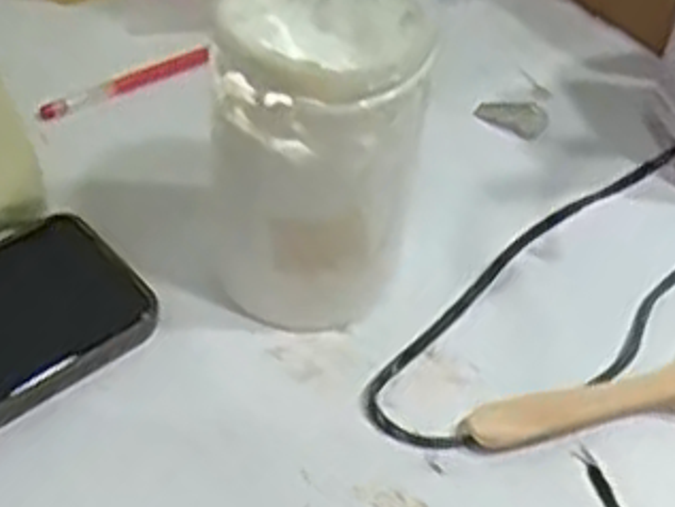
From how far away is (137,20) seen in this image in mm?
655

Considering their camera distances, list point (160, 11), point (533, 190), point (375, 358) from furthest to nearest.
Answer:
point (160, 11) → point (533, 190) → point (375, 358)

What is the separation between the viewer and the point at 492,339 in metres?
0.52

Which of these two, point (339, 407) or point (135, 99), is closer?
point (339, 407)

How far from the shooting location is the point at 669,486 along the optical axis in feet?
1.58

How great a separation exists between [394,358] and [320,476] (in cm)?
6.8

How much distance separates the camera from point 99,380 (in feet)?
1.62

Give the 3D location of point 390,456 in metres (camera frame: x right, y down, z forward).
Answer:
(0.020, 0.078, 0.477)

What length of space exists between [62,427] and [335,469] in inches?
4.33

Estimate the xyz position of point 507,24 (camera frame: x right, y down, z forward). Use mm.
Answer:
(92, -125, 682)

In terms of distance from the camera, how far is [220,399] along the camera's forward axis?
0.49 metres

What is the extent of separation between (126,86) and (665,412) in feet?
0.99

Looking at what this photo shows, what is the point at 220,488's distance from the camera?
45.8cm

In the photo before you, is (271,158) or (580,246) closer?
(271,158)

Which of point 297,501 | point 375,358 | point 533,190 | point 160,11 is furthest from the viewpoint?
point 160,11

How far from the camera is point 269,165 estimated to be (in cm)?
46.3

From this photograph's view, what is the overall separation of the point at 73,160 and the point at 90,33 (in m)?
0.10

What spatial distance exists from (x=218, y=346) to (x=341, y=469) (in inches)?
3.06

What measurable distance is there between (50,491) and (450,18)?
0.35m

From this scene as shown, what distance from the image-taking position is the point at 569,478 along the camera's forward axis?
47.9 centimetres

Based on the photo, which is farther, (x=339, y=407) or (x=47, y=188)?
(x=47, y=188)

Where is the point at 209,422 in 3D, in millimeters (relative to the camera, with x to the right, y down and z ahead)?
(-50, 67, 478)

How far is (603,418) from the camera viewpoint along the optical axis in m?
0.50
